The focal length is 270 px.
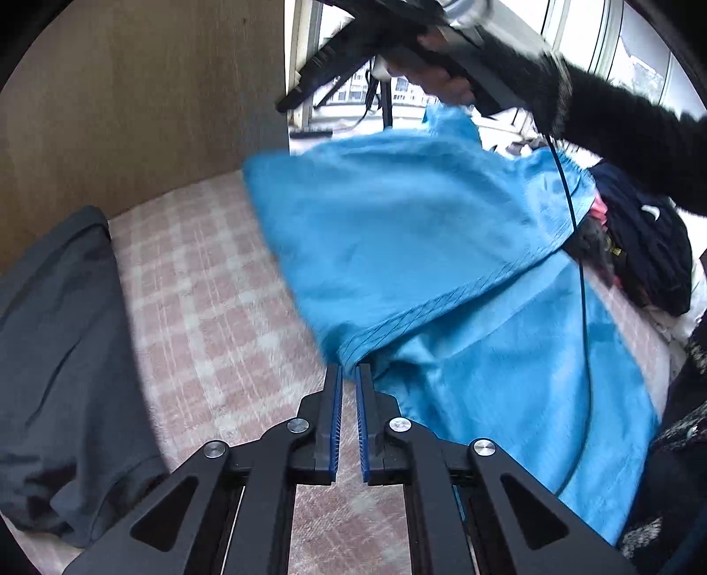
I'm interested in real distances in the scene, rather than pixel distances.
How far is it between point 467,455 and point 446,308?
0.129 m

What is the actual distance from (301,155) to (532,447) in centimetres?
36.8

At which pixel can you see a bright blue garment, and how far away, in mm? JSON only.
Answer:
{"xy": [420, 247], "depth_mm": 228}

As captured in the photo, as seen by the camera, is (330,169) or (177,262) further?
(330,169)

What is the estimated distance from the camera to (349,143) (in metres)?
0.324

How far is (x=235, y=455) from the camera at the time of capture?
65mm

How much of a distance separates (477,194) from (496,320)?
164 millimetres

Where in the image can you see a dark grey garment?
(57, 331)

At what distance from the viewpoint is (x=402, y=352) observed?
156 millimetres

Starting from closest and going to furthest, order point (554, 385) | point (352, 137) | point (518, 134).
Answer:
1. point (554, 385)
2. point (352, 137)
3. point (518, 134)

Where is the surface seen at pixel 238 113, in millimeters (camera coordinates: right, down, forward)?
(-134, -220, 253)

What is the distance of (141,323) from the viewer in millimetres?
170

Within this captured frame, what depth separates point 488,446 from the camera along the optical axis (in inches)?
2.41

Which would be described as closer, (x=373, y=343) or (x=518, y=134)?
(x=373, y=343)

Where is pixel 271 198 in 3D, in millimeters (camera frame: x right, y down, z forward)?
(-73, -93, 239)

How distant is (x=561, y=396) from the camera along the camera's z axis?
165 millimetres

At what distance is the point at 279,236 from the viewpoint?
21.2 cm

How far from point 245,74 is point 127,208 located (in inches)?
8.45

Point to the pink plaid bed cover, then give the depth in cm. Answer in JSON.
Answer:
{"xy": [199, 287], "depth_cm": 19.9}

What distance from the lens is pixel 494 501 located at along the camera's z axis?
4.2 cm
